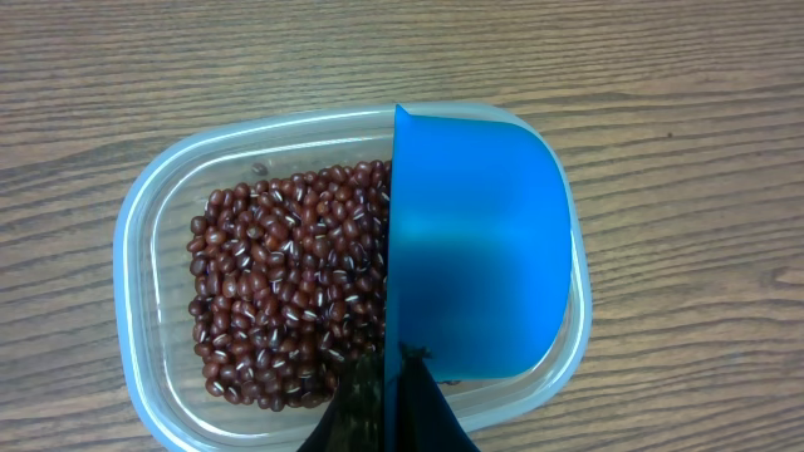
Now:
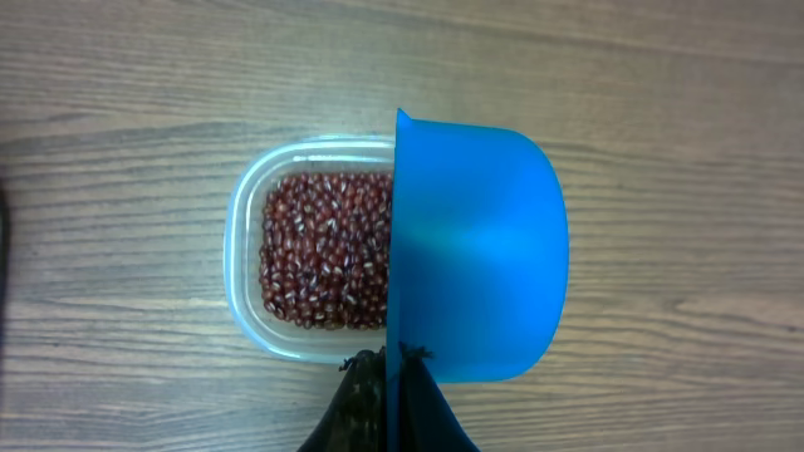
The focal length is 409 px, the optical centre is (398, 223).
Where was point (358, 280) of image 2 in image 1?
[342, 324]
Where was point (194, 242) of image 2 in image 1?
[115, 309]
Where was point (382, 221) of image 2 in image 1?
[360, 231]
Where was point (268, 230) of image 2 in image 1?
[200, 274]
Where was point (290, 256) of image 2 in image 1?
[237, 306]
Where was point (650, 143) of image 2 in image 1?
[694, 76]
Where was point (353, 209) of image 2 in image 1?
[318, 221]
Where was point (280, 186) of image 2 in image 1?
[209, 207]
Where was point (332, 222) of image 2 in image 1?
[289, 246]
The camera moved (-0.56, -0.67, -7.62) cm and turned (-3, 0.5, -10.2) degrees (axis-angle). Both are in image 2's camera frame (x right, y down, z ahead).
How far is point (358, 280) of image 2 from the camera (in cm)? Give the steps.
In image 1: (342, 324)
Lens distortion: small
Corrected for the turn = (342, 324) rotated by (3, -0.5, 10.2) degrees = (324, 290)
Disparity in x = 324 − 358 = -34 px
Pixels from centre = 324 − 398 = -74 px
Depth = (focal length × move right − pixels from centre × move ahead) ÷ disparity = (409 × (-0.56) − (-74) × (-7.62)) ÷ (-34) = (-229.04 − 563.88) ÷ (-34) = -792.92 ÷ (-34) = 23.3 cm
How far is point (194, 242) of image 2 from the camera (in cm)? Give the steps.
In image 1: (115, 309)
Lens distortion: small
Corrected for the turn = (115, 309) rotated by (3, -0.5, 10.2) degrees = (103, 236)
Disparity in x = 103 − 194 = -91 px
Pixels from centre = 103 − 398 = -295 px
Depth = (focal length × move right − pixels from centre × move ahead) ÷ disparity = (409 × (-0.56) − (-295) × (-7.62)) ÷ (-91) = (-229.04 − 2247.9) ÷ (-91) = -2476.94 ÷ (-91) = 27.2 cm
